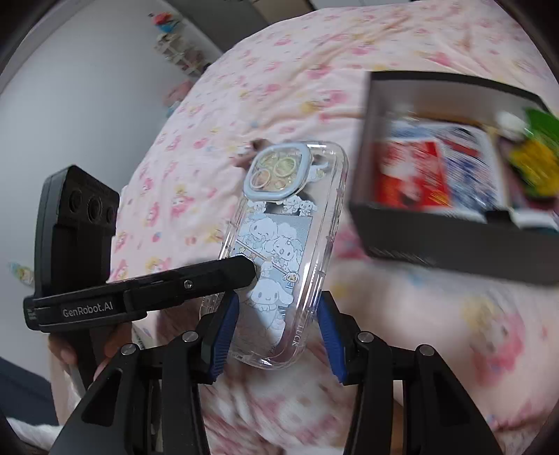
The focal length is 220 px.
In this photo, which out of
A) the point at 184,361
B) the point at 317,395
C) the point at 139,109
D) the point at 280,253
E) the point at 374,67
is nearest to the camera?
the point at 184,361

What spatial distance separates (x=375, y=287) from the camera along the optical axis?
0.197 metres

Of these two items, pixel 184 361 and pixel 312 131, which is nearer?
pixel 184 361

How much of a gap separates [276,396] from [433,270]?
21.7cm

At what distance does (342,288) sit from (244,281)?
13.7 cm

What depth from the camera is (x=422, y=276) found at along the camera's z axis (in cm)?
17.6

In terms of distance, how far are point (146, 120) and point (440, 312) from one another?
2412 millimetres

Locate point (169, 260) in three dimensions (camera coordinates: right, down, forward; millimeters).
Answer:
(-228, 47, 418)

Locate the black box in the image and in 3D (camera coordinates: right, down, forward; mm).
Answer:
(451, 242), at (141, 2, 132)

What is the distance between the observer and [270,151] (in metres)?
0.147

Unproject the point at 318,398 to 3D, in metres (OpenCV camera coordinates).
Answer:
(0.043, 0.165, 0.177)

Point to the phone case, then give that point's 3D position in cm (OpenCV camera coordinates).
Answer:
(283,245), at (0.4, 0.4, 12.1)

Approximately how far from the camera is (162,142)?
29.65 inches

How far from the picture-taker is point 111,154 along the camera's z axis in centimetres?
144.9

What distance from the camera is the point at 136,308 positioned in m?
0.070

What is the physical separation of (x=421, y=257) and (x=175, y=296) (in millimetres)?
205

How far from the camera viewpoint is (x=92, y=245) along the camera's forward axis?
11.0 centimetres

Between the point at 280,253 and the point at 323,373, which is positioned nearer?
the point at 280,253

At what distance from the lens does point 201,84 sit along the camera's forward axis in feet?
2.849
